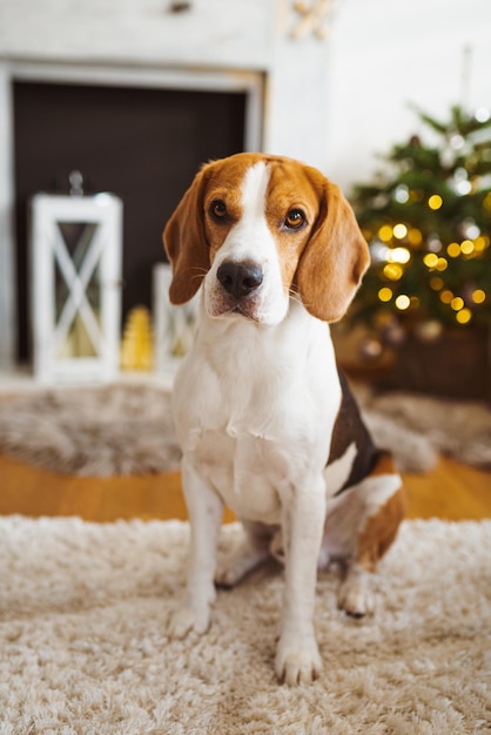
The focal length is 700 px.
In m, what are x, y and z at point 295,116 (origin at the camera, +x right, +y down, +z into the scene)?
(0.27, -1.36, 3.83)

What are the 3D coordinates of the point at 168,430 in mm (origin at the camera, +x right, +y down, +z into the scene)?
(-317, 259, 2900)

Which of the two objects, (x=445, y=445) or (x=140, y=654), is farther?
(x=445, y=445)

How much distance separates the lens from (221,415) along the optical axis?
136 cm

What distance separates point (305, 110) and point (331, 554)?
9.07ft

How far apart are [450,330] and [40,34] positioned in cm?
257

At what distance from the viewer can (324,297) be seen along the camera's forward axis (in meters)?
1.32

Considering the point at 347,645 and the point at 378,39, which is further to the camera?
the point at 378,39

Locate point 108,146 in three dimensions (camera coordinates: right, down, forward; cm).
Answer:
(-77, -125, 397)

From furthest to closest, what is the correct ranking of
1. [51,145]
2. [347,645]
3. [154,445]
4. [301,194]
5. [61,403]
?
1. [51,145]
2. [61,403]
3. [154,445]
4. [347,645]
5. [301,194]

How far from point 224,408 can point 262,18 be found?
300 cm

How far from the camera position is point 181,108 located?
3.98 meters

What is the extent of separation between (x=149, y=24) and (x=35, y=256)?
1341mm

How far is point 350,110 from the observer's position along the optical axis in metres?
4.20

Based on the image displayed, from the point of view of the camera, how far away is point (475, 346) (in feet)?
11.6

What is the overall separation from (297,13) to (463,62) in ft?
3.69

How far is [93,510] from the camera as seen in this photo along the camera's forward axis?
7.27ft

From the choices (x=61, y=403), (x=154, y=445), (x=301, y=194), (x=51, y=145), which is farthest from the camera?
(x=51, y=145)

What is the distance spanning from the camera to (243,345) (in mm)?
1340

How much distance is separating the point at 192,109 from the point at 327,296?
3009mm

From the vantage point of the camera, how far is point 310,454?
1385 millimetres

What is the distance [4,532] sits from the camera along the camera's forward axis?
1959mm

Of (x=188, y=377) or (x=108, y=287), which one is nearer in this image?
(x=188, y=377)
